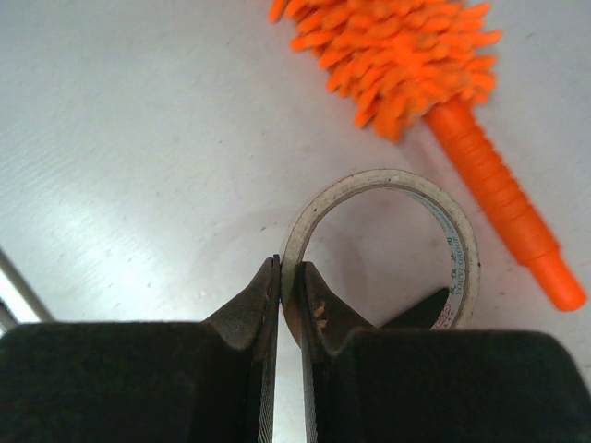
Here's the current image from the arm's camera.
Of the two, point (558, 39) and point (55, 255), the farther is point (558, 39).
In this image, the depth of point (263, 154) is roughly 21.6 cm.
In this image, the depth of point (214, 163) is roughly 21.3 cm.
